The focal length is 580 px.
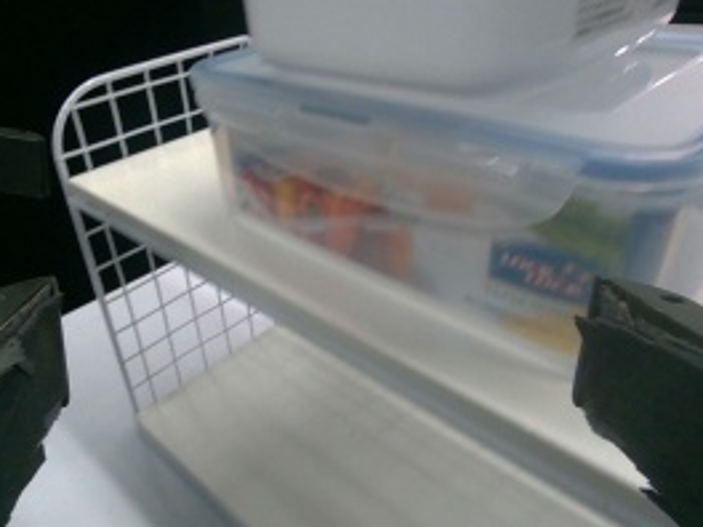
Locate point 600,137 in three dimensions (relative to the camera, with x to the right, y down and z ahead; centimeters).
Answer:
(5.7, -3.0, 14.5)

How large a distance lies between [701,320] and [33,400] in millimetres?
90

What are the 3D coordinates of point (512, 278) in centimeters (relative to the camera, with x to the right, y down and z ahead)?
(4.4, 0.4, 16.9)

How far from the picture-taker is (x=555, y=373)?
0.172 meters

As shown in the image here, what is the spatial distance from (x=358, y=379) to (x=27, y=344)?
0.378m

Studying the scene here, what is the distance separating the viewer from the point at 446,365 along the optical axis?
0.579 ft

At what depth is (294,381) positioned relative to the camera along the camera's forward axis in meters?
0.439

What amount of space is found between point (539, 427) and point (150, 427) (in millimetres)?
323

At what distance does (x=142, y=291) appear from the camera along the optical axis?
574 millimetres

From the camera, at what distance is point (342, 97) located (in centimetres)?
19.1

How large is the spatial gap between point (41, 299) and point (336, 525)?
0.984 ft

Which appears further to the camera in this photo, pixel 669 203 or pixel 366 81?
pixel 366 81

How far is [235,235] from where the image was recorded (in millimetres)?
252

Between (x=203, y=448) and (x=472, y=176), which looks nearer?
(x=472, y=176)

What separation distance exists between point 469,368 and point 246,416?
0.889 feet

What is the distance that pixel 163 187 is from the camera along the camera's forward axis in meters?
0.303

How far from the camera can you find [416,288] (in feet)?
0.652

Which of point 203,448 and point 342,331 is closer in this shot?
point 342,331

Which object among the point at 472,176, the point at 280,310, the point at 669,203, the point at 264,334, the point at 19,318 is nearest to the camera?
the point at 19,318

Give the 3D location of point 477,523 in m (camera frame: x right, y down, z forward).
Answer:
(0.070, 0.148, 0.339)

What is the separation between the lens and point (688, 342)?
8.0 centimetres

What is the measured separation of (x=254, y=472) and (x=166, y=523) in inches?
2.50

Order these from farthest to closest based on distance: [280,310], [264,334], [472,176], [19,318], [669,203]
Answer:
[264,334] > [280,310] > [472,176] > [669,203] > [19,318]
